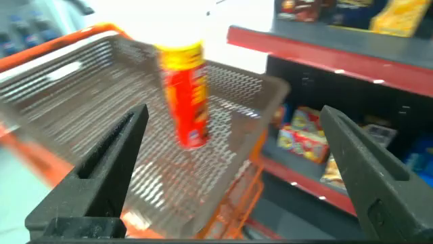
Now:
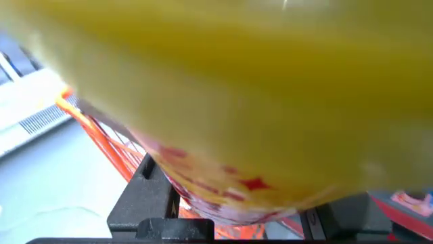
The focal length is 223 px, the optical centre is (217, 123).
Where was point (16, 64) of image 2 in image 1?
out of view
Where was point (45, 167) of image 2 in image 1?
out of view
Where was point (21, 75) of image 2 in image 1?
out of view
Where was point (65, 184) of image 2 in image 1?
[17, 205]
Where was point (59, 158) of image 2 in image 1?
[12, 174]
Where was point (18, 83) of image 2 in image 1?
out of view
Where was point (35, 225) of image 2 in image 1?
out of view
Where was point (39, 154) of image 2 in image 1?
out of view
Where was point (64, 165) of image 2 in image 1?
[18, 181]
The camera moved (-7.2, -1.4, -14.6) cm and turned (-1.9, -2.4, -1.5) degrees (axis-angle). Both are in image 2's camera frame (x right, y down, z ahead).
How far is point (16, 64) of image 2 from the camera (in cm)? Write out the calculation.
Match in image 1: out of view, so can't triangulate
Depth ≈ 142.5 cm
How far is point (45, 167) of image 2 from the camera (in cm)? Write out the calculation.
Match in image 1: out of view, so can't triangulate
Depth ≈ 141.1 cm
